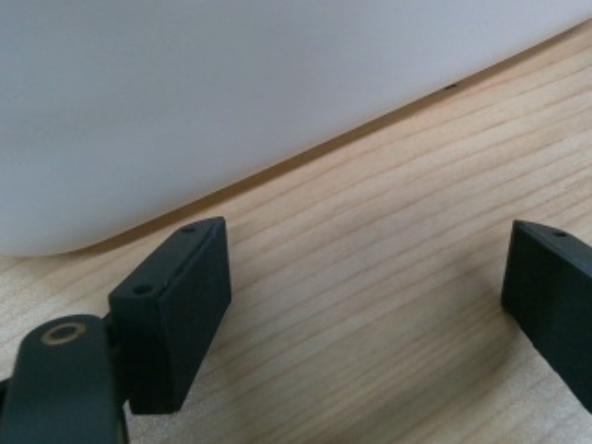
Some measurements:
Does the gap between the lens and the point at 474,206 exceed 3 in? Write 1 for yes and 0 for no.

1

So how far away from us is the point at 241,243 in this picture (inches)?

4 in

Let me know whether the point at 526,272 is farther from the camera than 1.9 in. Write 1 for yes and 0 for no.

1

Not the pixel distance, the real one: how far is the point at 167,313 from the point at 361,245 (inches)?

2 in

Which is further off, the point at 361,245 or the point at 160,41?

the point at 361,245

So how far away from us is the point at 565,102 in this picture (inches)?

5 in

